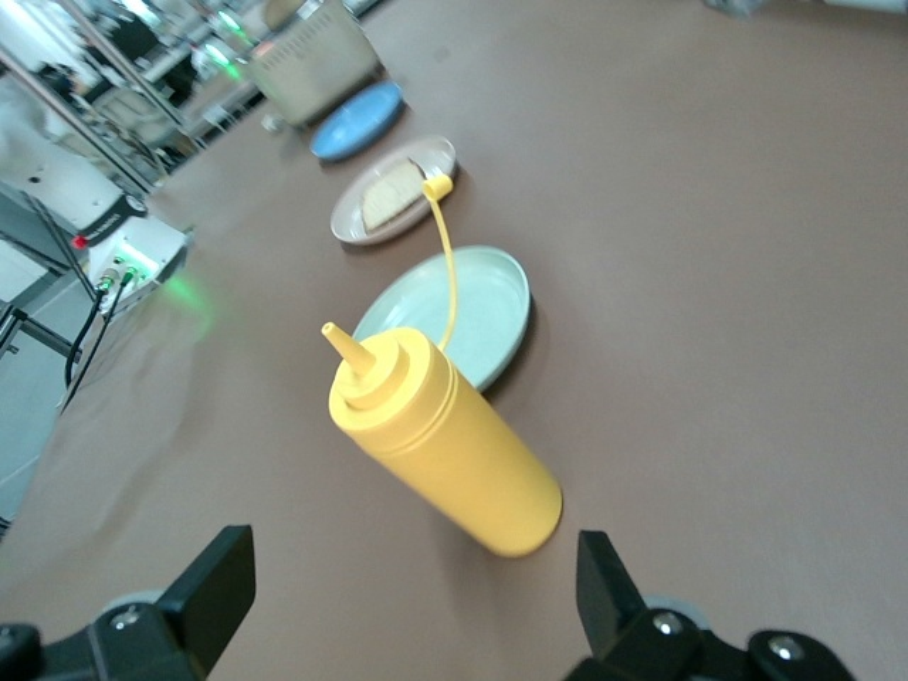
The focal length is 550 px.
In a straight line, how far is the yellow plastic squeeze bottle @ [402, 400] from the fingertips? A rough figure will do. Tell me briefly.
9 cm from the fingertips.
